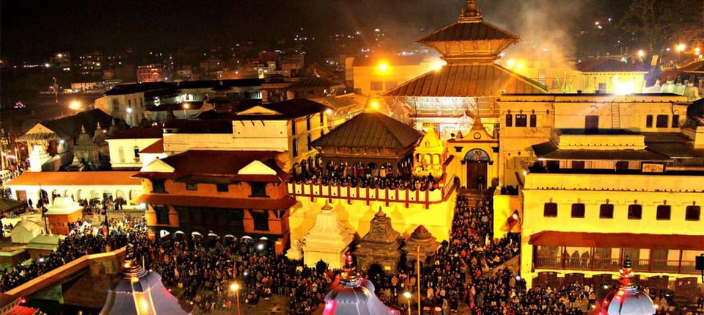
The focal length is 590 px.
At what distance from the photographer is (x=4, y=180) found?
161 ft

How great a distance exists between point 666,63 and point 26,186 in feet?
200

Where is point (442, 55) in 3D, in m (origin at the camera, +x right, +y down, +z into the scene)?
(6.33, -7.12, 41.28)

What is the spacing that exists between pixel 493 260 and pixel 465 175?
8.96m

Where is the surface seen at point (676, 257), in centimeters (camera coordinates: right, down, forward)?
(1315, 404, 2394)

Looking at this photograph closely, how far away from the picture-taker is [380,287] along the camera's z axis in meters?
25.1

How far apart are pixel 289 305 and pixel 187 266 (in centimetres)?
605

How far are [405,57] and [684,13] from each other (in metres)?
29.7

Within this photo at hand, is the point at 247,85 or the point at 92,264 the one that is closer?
the point at 92,264

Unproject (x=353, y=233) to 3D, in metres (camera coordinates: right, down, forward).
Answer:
(0.10, 3.97, 31.02)

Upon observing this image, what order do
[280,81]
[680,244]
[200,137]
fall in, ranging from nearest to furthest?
[680,244], [200,137], [280,81]

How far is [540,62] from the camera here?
5734 centimetres

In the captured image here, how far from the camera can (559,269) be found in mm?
24578

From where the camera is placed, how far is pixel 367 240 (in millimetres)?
26516

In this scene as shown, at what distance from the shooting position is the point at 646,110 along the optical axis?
30.5 meters

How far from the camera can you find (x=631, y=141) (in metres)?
25.7

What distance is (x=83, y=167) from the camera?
4819 cm

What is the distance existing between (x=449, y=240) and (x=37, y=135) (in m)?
42.5

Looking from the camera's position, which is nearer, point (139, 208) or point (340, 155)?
point (340, 155)

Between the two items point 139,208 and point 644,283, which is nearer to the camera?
point 644,283

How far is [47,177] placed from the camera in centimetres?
4281

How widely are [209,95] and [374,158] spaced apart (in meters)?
46.1

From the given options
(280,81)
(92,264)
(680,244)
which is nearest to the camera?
(680,244)
